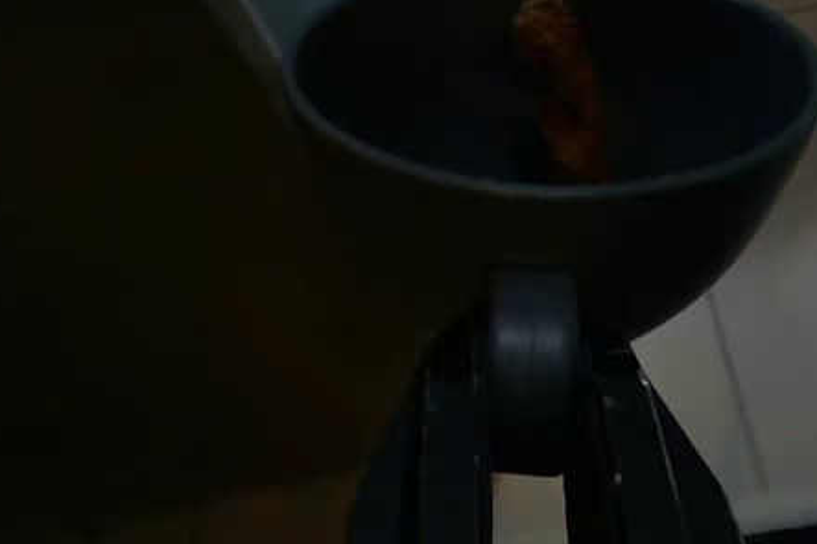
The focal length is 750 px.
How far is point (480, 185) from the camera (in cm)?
9.7
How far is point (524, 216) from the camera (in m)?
0.097
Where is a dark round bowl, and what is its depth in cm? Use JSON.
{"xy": [659, 231], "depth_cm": 10.2}
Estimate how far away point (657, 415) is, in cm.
8.3
